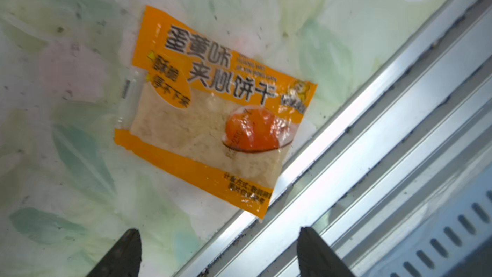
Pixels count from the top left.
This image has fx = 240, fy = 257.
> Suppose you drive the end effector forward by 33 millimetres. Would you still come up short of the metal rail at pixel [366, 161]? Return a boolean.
true
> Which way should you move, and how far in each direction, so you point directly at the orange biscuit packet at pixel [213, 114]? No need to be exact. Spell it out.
left by five millimetres, up by thirty millimetres
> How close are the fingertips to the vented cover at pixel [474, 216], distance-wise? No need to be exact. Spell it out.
one hundred sixty-four millimetres
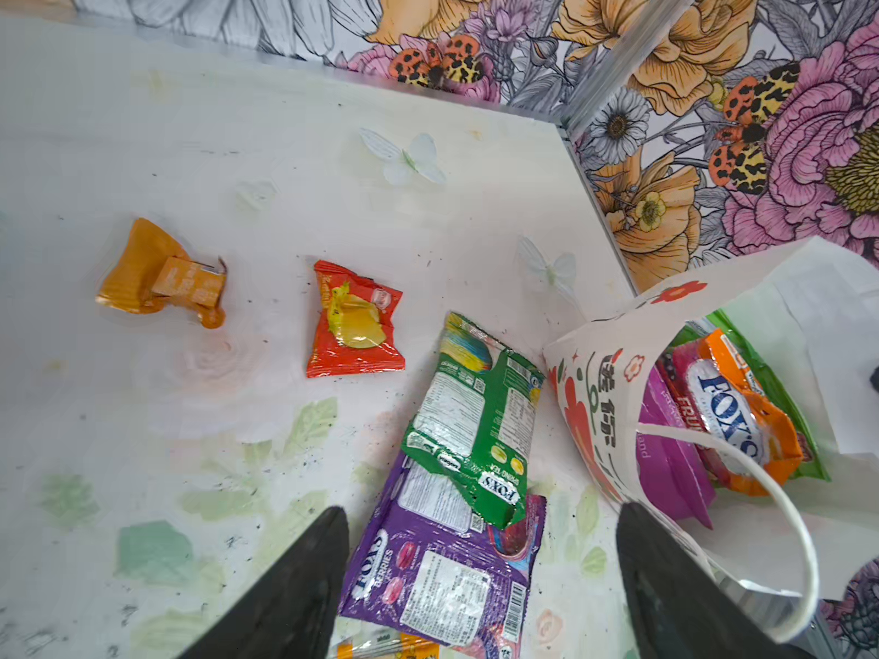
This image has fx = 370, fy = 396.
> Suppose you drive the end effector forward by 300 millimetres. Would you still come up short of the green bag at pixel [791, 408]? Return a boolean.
false
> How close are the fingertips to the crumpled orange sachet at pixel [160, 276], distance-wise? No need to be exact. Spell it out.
three hundred twenty-five millimetres
